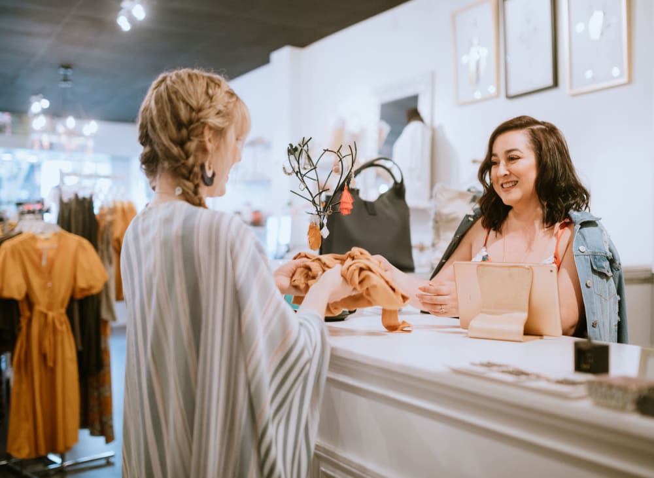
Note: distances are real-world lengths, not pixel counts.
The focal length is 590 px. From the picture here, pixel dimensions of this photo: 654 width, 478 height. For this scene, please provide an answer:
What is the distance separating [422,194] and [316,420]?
3.55 m

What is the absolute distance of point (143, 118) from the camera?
1333 millimetres

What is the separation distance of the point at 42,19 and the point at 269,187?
9.57ft

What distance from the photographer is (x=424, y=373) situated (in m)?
1.21

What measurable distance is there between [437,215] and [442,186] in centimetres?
19

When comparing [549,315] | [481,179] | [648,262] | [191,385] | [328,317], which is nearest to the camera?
[191,385]

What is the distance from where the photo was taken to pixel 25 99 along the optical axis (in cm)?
885

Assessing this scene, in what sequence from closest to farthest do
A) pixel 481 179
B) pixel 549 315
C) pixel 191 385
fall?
pixel 191 385 → pixel 549 315 → pixel 481 179

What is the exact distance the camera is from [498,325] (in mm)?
1539

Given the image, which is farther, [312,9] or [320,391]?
[312,9]

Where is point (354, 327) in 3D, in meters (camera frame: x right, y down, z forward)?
(0.08, 0.27, 1.76)

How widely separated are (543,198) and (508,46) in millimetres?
2457

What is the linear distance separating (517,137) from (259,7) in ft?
12.2

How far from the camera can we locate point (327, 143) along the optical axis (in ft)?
18.9

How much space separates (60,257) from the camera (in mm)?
3521

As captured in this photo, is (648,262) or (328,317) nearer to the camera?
(328,317)

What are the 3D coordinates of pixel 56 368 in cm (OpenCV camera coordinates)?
(-160, 76, 347)

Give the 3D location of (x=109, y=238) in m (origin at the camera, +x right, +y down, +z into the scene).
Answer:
(-1.57, 0.00, 4.25)

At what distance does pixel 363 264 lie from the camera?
1558 mm

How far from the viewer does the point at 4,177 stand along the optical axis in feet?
33.0

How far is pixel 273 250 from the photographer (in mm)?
5824

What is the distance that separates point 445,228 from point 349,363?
259cm

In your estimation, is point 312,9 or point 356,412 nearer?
point 356,412
